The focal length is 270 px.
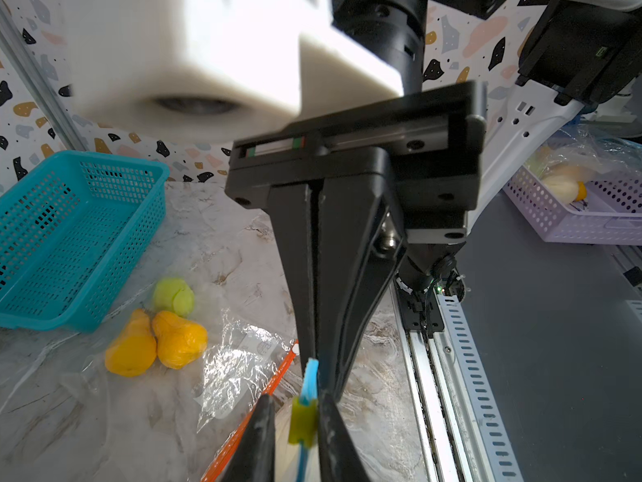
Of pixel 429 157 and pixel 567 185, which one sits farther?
pixel 567 185

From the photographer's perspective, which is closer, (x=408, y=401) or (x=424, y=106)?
(x=424, y=106)

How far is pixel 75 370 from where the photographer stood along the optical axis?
1.278ft

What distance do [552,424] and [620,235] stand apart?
1.498 feet

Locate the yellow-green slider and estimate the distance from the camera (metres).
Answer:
(303,423), 0.086 metres

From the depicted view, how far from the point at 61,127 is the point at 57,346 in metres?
0.47

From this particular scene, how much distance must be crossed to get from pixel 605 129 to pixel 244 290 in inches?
36.48

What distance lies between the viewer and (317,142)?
10.6 centimetres

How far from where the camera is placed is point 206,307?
47.8 cm

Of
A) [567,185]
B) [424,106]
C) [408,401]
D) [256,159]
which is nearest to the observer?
[424,106]

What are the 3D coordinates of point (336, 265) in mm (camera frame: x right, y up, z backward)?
(5, -8, -98)

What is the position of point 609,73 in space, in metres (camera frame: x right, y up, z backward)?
(0.270, 0.148, -0.292)

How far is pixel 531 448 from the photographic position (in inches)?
16.11

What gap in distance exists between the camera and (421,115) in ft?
0.31

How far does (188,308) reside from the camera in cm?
43.6

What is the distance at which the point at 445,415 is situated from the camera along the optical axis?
42.6 cm

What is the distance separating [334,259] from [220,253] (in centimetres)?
50.4

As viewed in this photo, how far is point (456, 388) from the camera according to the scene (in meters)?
0.45
